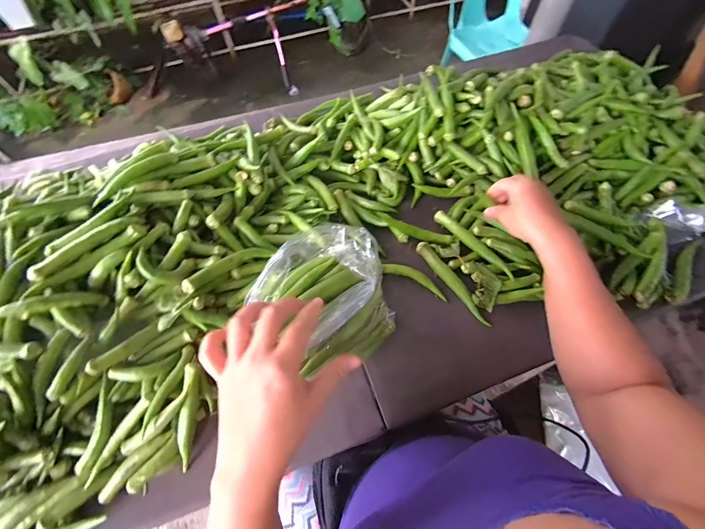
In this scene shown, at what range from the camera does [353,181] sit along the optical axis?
610 mm

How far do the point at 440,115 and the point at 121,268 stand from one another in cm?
55.6

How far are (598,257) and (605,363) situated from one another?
9.54 inches

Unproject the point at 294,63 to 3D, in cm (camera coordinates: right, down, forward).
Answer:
(-38.3, -134.0, 203.9)

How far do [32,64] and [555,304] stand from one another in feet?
7.657

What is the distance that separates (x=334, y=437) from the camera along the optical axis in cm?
41.9

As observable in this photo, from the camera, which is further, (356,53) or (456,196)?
(356,53)

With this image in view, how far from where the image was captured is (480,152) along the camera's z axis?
0.568 m

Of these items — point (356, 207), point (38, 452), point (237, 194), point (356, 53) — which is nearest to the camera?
point (38, 452)

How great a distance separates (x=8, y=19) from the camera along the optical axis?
155.2 cm

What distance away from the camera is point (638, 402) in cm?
31.6

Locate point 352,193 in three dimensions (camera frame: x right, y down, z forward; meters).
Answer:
(0.000, -0.139, 0.598)

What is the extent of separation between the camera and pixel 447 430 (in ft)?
1.633

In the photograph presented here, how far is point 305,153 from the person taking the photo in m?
0.583

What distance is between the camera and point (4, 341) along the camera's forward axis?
36.5cm

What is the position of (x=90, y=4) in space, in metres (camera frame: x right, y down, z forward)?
(-1.373, -1.360, 1.598)

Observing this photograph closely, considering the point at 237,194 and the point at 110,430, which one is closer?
the point at 110,430

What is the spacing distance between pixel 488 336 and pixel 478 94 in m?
0.428

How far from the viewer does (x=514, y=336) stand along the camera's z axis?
0.460 meters

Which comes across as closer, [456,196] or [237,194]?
[237,194]

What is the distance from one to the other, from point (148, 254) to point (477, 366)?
0.517m

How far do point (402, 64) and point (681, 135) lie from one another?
1782mm

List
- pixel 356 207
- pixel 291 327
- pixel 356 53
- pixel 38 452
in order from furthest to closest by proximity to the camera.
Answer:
1. pixel 356 53
2. pixel 356 207
3. pixel 38 452
4. pixel 291 327
